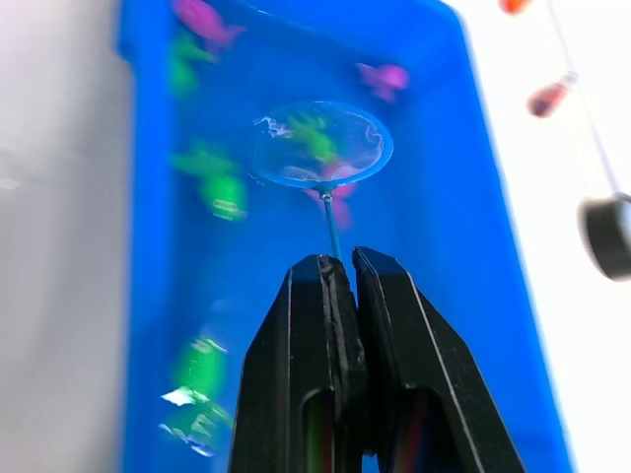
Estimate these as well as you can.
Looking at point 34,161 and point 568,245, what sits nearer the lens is point 34,161.
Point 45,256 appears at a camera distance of 154 mm.
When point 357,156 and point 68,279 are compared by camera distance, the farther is point 357,156.
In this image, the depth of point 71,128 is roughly 171 mm.
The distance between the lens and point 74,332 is 150 mm.
